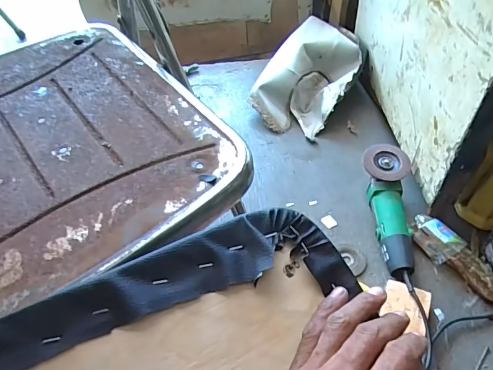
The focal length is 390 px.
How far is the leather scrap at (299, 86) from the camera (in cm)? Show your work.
Edge pixels: (343, 28), (275, 132)
Physical size: about 33.5 cm
Size in pixels = sqrt((343 - 275)^2 + (132 - 28)^2) = 124 px
Depth = focal length * physical size / size in pixels = 390 * 33.5 / 124 = 105.4 cm
